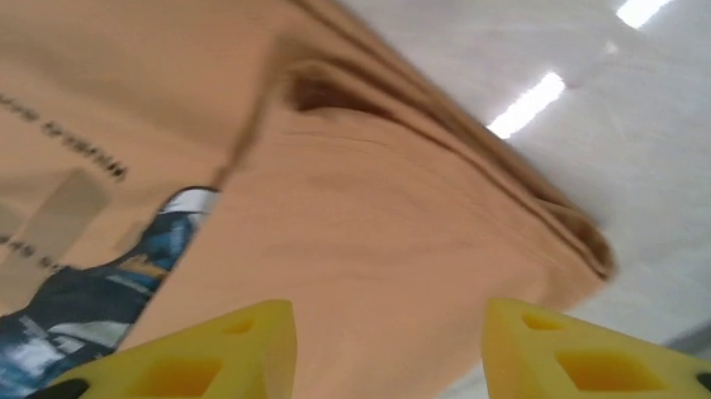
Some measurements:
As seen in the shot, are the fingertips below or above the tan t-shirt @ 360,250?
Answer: below
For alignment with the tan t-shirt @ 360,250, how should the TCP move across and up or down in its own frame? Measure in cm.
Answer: left 0.9, then down 4.9
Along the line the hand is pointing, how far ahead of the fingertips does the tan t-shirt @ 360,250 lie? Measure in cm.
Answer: 8.2
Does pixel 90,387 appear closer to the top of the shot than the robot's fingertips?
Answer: no
